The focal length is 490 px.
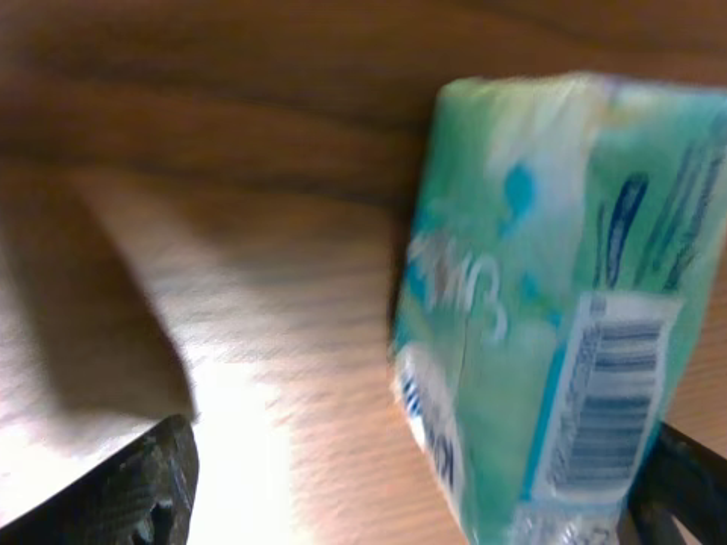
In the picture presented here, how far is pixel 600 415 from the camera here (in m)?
0.063

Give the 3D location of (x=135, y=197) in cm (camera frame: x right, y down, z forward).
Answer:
(-4.0, -1.3, 8.7)

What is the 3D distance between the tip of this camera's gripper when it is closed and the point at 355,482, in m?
0.037

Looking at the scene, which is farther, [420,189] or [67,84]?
[420,189]

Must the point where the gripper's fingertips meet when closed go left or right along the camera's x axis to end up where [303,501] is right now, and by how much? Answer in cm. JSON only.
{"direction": "left", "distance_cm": 1.8}

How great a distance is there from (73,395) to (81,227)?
0.033 metres

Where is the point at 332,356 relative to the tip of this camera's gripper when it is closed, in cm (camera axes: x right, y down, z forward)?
(-1.0, -1.6, 1.6)

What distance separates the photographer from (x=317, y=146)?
0.095 m

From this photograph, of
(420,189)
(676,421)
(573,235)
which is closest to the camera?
(573,235)

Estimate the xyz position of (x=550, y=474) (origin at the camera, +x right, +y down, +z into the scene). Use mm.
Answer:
(26, 27, 66)

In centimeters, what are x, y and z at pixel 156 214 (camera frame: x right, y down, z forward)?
(-3.7, -1.0, 8.9)

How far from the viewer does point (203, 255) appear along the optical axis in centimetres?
9.5

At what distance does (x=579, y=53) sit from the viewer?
0.107 meters

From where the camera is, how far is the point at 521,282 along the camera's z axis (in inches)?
2.63

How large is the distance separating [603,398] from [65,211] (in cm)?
8.8

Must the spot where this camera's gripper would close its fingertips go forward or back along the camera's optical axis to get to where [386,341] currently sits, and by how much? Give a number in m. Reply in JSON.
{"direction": "forward", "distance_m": 0.020}

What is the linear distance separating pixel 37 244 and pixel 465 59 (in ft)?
0.283

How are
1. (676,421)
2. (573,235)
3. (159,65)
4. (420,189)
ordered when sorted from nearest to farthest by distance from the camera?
(573,235) < (159,65) < (420,189) < (676,421)

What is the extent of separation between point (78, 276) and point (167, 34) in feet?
0.146

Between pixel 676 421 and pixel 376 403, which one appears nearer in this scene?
pixel 376 403

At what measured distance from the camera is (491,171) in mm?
74

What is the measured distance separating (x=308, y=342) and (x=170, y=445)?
3.3 centimetres

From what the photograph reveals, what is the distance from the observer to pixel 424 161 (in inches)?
4.04

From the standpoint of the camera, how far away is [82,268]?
0.290ft

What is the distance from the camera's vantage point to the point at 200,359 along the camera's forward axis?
0.332ft

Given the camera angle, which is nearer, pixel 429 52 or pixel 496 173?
pixel 496 173

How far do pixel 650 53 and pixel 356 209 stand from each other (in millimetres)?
81
